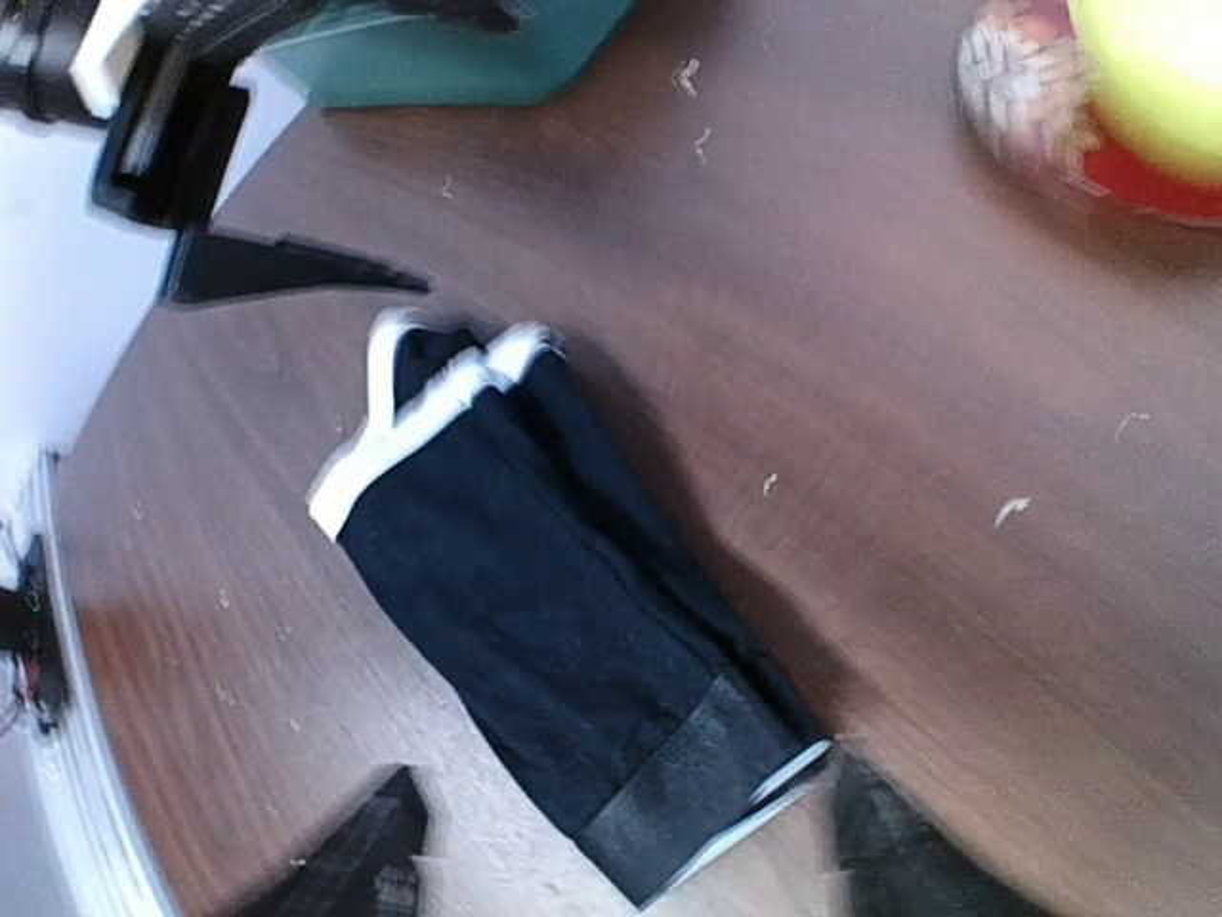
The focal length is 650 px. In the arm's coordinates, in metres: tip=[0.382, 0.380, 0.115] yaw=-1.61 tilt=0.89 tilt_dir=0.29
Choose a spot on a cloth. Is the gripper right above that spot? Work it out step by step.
Cloth: at (485, 507)
Spot straight below the gripper: (738, 764)
Offset right in the picture ≈ -0.079 m
Offset up in the picture ≈ 0.084 m
Picture right, in the arm's axes = (cos(yaw), sin(yaw)) = (cos(-1.61), sin(-1.61)) = (-0.039, -0.999)
Picture up, in the arm's axes = (-sin(yaw), cos(yaw)) = (0.999, -0.039)
Move = offset right × picture right + offset up × picture up = -0.079 × (-0.039, -0.999) + 0.084 × (0.999, -0.039) = (0.087, 0.076) m
Goal = tip + move = (0.382, 0.380) + (0.087, 0.076) = (0.469, 0.456) m
Distance to move = √(0.087² + 0.076²) = 0.116 m
Lined up (within 0.02 m)? 0.116 ≥ 0.02, so no
